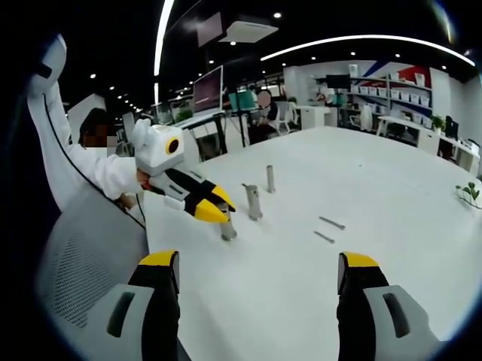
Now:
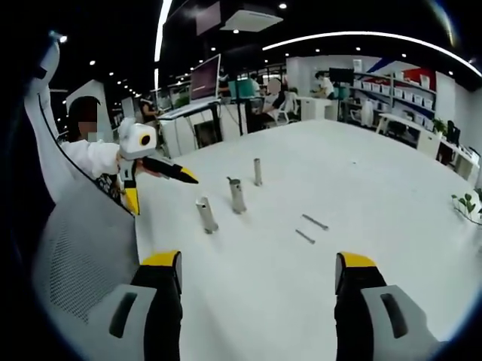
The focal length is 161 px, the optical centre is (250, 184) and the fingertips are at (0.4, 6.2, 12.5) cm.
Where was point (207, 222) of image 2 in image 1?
[225, 230]
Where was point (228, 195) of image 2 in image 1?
[244, 203]
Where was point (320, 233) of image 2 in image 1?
[338, 233]
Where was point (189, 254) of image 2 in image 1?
[207, 262]
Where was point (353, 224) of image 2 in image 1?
[367, 222]
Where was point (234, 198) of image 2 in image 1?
[250, 205]
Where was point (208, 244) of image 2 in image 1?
[226, 250]
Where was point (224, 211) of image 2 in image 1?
[240, 218]
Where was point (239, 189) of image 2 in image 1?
[256, 195]
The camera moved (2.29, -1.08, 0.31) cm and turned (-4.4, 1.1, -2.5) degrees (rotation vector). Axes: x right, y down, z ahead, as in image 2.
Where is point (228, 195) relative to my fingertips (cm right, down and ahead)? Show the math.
Match in image 1: (244, 203)
Lens distortion: too large to triangulate
Depth by eye ≈ 34.2 cm
Right of the camera = (x − centre x) × depth ÷ focal length = (228 − 250) × 34.2 ÷ 161 = -4.7 cm
Down from the camera = (y − centre y) × depth ÷ focal length = (195 − 184) × 34.2 ÷ 161 = 2.3 cm
Offset = (right, down, depth) − fingertips = (-4.7, 2.3, 34.2) − (0.4, 6.2, 12.5) = (-5.1, -3.9, 21.7) cm
Between the fingers? no
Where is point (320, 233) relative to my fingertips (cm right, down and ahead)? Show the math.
Match in image 1: (338, 233)
Lens distortion: too large to triangulate
Depth by eye ≈ 23.4 cm
Right of the camera ≈ 11.2 cm
Down from the camera ≈ 7.9 cm
Offset = (right, down, depth) − fingertips = (11.2, 7.9, 23.4) − (0.4, 6.2, 12.5) = (10.8, 1.7, 10.9) cm
Between the fingers? no
